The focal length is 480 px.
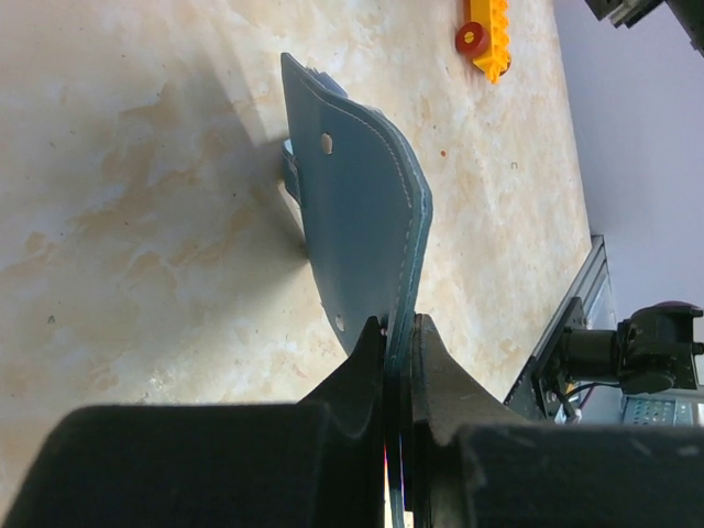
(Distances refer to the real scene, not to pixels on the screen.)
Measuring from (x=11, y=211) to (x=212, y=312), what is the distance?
8.0 cm

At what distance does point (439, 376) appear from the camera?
0.313ft

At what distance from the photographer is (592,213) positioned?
776 mm

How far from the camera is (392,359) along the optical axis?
4.15 inches

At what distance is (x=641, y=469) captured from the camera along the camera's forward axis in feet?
0.098

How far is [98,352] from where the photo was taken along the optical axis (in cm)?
17.9

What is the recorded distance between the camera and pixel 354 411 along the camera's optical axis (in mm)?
77

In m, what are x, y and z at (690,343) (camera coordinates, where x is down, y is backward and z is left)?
(0.081, -0.445, -0.343)

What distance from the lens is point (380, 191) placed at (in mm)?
130

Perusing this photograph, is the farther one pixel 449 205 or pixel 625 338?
pixel 625 338

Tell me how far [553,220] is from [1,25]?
567 millimetres

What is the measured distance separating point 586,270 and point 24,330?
70.6 cm

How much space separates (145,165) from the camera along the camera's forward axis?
0.195 meters

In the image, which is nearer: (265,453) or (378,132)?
(265,453)

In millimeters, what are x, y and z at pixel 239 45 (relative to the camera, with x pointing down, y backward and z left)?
(-104, -231, 53)

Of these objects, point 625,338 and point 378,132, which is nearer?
point 378,132

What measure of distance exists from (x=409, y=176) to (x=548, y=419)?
484 mm

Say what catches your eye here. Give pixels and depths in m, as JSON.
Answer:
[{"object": "flat slate-teal card holder", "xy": [363, 210], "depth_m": 0.143}]
